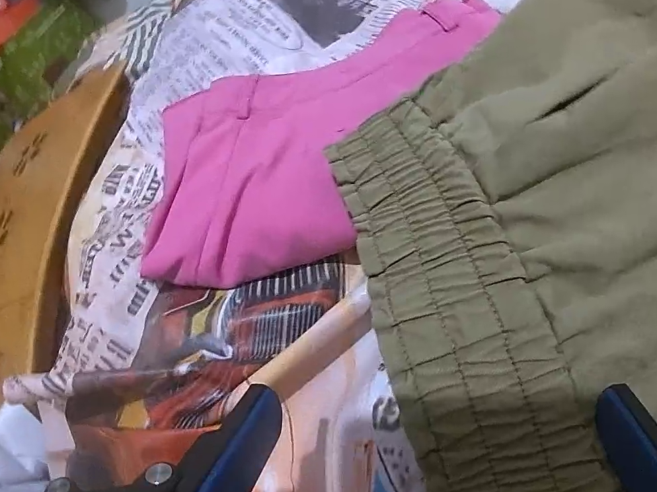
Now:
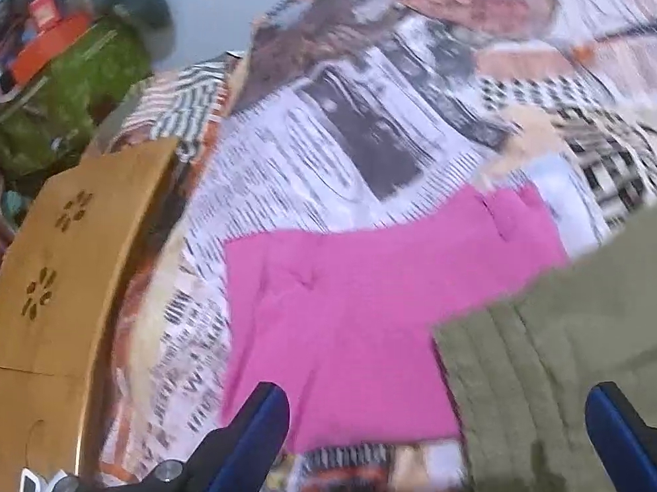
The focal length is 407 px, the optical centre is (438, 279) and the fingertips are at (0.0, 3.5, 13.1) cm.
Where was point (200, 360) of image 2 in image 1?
[133, 219]
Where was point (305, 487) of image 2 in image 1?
[235, 326]
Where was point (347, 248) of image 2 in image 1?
[286, 82]
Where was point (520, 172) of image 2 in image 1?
out of view
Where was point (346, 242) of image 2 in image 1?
[285, 78]
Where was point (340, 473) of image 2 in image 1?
[276, 302]
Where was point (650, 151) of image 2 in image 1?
out of view
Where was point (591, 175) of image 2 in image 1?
out of view
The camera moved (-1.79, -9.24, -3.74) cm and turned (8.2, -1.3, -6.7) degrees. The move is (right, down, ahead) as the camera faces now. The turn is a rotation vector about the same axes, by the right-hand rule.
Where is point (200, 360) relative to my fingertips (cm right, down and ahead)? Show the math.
Same point in image 1: (133, 219)
Lens distortion: too large to triangulate
Estimated depth ≈ 25.9 cm
Right of the camera ≈ -17.6 cm
Down from the camera ≈ 6.1 cm
Offset = (right, down, depth) - fingertips = (-17.6, 6.1, 25.9) - (0.0, 3.5, 13.1) = (-17.6, 2.6, 12.8) cm
Between the fingers? no
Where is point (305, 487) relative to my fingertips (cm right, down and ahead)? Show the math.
Same point in image 1: (235, 326)
Lens distortion: too large to triangulate
Estimated depth ≈ 22.0 cm
Right of the camera ≈ -8.3 cm
Down from the camera ≈ 13.0 cm
Offset = (right, down, depth) - fingertips = (-8.3, 13.0, 22.0) - (0.0, 3.5, 13.1) = (-8.3, 9.5, 8.9) cm
Between the fingers? no
